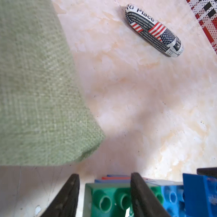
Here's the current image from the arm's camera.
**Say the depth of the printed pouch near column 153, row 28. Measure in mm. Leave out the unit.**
258

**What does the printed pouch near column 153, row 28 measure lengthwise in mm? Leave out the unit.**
152

